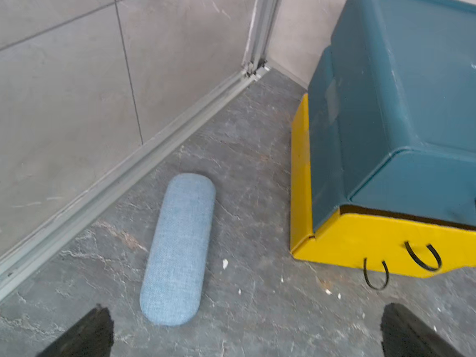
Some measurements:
- how much further does the gripper need to advance to be level with the blue fabric case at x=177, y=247
- 168 mm
- how much do we shift the wrist sideways to center the fingers on the blue fabric case
- left by 74 mm
